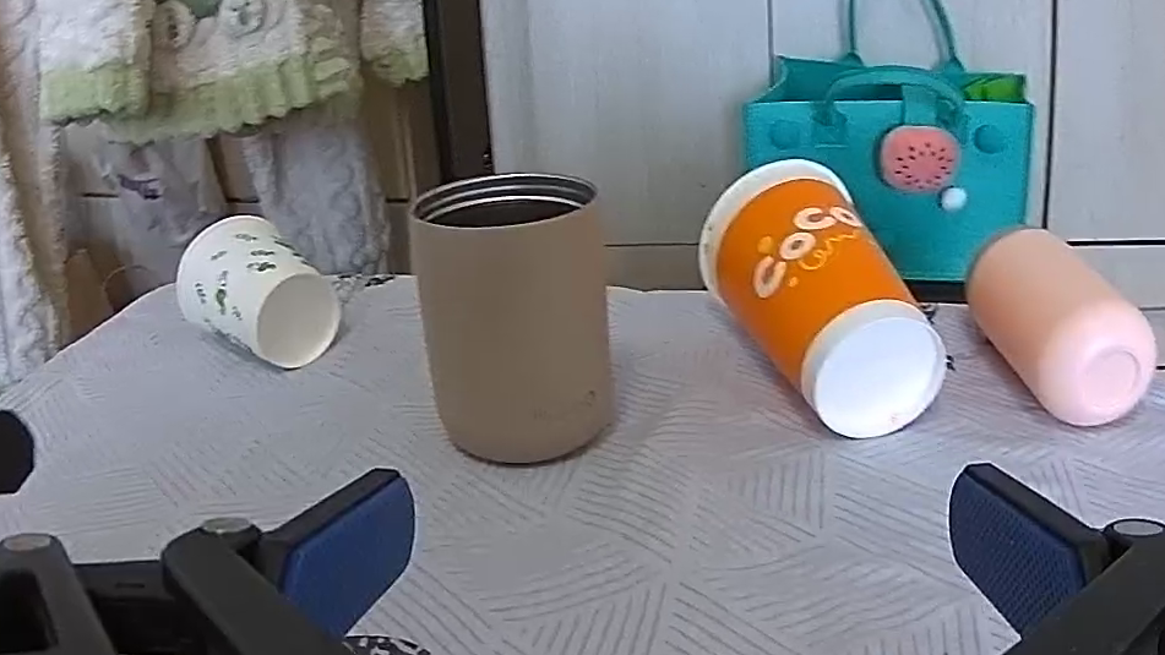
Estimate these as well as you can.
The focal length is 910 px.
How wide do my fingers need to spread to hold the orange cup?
6.7 cm
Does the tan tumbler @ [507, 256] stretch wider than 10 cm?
No
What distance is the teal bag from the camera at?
86.1 cm
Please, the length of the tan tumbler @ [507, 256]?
11.7 cm
